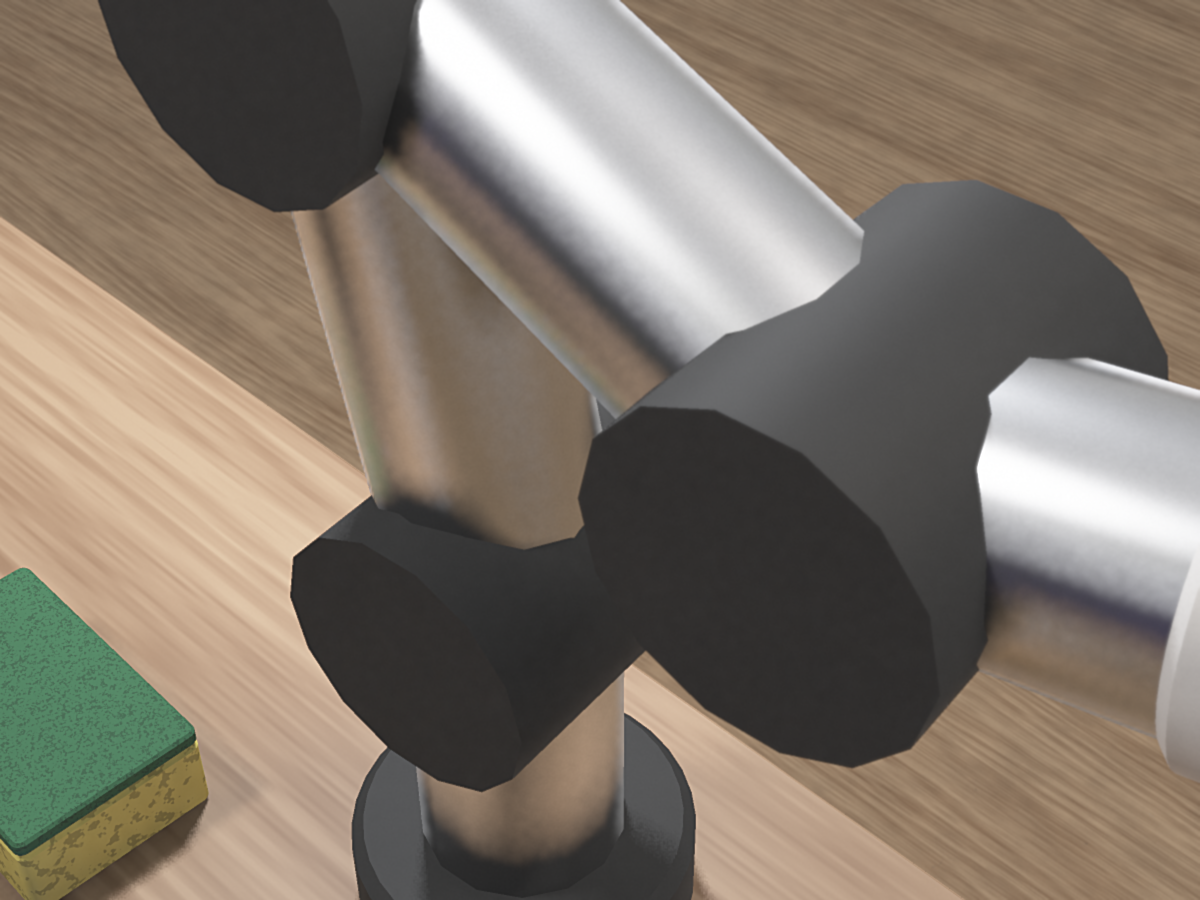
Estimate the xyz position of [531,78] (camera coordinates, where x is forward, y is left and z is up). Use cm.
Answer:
(38.8, 1.3, 7.3)

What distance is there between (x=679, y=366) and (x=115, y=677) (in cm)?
33.7

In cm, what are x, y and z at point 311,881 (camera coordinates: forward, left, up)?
(63.1, 9.2, -13.7)

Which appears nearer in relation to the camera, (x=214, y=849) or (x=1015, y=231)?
(x=1015, y=231)

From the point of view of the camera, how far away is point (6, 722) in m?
0.634

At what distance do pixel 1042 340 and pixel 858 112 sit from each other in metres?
2.318

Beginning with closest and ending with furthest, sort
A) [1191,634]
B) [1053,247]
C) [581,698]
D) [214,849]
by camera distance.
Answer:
[1191,634]
[1053,247]
[581,698]
[214,849]

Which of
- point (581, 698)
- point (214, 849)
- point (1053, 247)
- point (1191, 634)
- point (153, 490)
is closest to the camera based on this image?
point (1191, 634)

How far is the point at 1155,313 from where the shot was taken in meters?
2.312

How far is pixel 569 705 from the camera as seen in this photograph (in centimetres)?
50.7

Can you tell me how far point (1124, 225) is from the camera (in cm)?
244.0

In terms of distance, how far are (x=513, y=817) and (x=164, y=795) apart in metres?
0.139

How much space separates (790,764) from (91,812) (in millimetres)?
1268

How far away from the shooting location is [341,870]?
634mm

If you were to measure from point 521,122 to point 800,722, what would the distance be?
0.128 meters

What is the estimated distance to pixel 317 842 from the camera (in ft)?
2.108

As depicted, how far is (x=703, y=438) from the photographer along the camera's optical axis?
34.8cm

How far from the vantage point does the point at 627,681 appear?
27.25 inches

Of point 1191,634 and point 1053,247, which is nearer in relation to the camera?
point 1191,634

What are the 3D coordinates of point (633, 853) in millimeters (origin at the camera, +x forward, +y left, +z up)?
(596, -10, -121)

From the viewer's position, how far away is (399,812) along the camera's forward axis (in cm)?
60.8

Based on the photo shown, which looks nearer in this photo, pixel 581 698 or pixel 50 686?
pixel 581 698

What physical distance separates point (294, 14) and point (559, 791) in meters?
0.250
